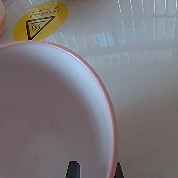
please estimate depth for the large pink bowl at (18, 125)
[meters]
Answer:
0.160 meters
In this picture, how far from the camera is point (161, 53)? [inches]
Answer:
8.2 inches
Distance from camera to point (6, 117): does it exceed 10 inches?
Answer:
nope
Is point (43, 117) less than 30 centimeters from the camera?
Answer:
yep
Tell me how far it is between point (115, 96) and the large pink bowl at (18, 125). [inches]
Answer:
3.9 inches
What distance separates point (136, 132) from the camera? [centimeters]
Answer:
17.3 centimeters
